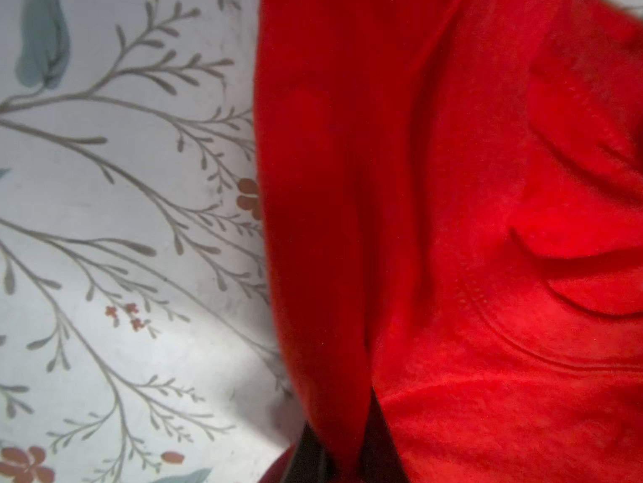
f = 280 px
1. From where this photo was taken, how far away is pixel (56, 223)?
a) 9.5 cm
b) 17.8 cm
a)
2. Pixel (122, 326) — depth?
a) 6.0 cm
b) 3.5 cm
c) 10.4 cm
c)
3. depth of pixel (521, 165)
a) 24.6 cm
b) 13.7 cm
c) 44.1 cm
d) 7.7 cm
d)
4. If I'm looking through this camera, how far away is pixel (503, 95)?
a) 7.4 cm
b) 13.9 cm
a)
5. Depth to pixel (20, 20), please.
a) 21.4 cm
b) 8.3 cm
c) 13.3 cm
b)
